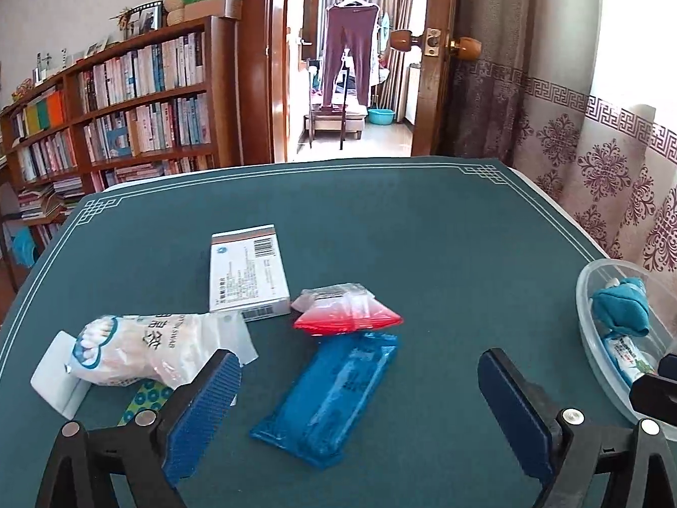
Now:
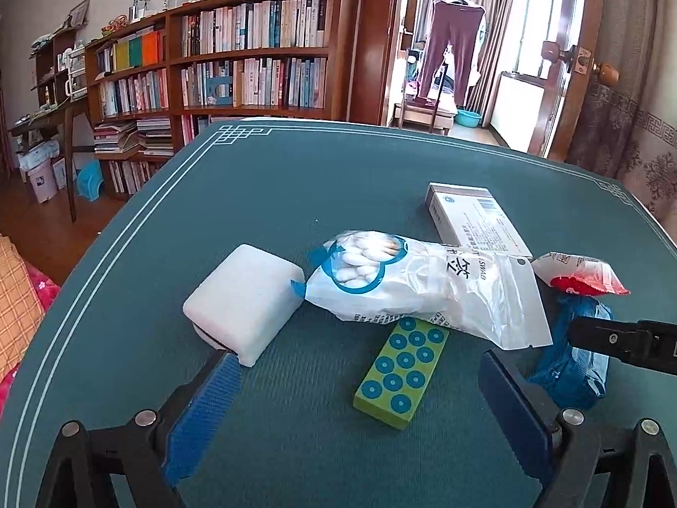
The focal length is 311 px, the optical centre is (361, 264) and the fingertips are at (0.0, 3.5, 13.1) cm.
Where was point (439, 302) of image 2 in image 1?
[144, 369]
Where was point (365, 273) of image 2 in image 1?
[93, 353]
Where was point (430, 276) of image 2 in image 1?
[131, 350]
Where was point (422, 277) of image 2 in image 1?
[126, 351]
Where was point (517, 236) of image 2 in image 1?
[280, 275]
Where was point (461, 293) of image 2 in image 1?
[154, 362]
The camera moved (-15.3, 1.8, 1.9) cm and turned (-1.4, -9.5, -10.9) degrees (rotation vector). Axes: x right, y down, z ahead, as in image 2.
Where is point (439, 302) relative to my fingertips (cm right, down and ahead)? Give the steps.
Same point in image 1: (144, 369)
Lens distortion: too large to triangulate
Depth by eye ~ 14.8 cm
Right of the camera = (x - centre x) * depth / focal length = (439 - 361) * 14.8 / 311 = 3.7 cm
Down from the camera = (y - centre y) * depth / focal length = (302 - 264) * 14.8 / 311 = 1.8 cm
From the fingertips = (right, down, depth) - fingertips = (3.7, 1.8, 14.8) - (0.0, 3.5, 13.1) = (3.7, -1.7, 1.7) cm
Between the fingers? no
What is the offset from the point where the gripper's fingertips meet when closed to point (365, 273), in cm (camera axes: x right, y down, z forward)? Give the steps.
Same point in image 1: (93, 353)
Lens distortion: too large to triangulate
Depth by eye ~ 14.1 cm
Right of the camera = (x - centre x) * depth / focal length = (365 - 361) * 14.1 / 311 = 0.2 cm
Down from the camera = (y - centre y) * depth / focal length = (273 - 264) * 14.1 / 311 = 0.4 cm
From the fingertips = (right, down, depth) - fingertips = (0.2, 0.4, 14.1) - (0.0, 3.5, 13.1) = (0.2, -3.1, 1.0) cm
Between the fingers? no
